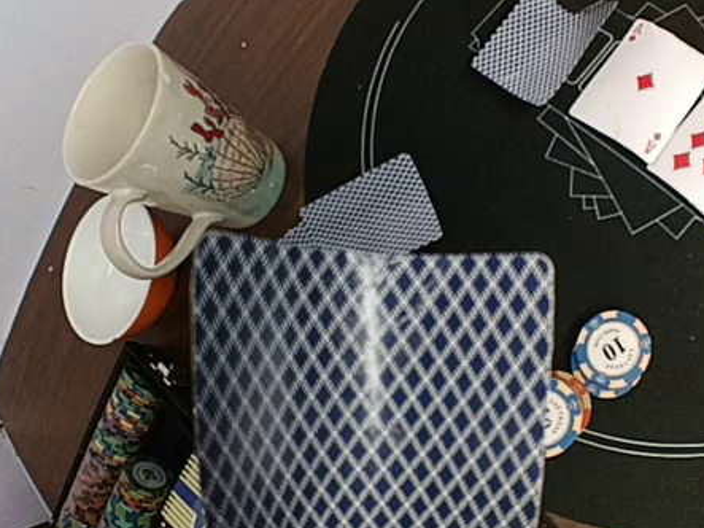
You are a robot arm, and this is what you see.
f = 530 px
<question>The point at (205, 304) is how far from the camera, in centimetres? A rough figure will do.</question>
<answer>7 cm.</answer>
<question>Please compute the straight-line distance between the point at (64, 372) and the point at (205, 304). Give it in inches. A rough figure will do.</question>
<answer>19 in.</answer>
